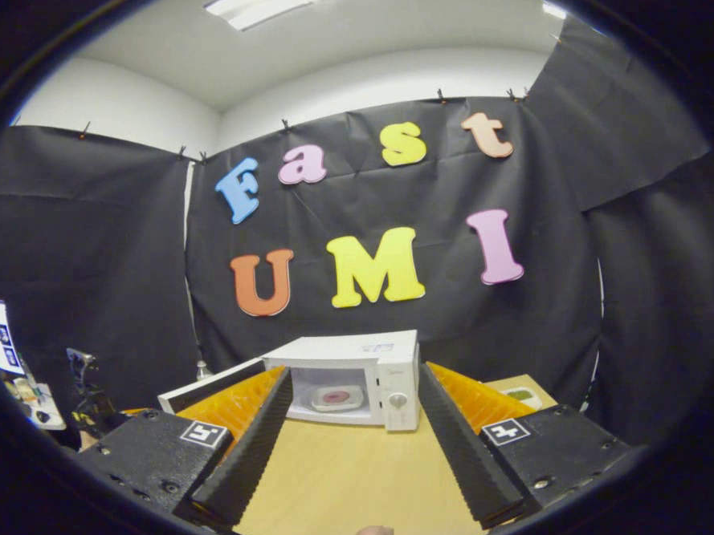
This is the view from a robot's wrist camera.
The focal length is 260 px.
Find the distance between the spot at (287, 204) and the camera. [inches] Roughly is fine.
42in
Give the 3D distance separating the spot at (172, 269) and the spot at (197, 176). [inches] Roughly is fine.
25in
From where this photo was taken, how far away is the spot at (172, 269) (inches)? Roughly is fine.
42in
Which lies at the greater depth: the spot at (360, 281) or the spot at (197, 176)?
The spot at (197, 176)
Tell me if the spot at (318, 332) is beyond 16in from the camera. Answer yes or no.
Yes
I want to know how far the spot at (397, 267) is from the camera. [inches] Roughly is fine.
38in
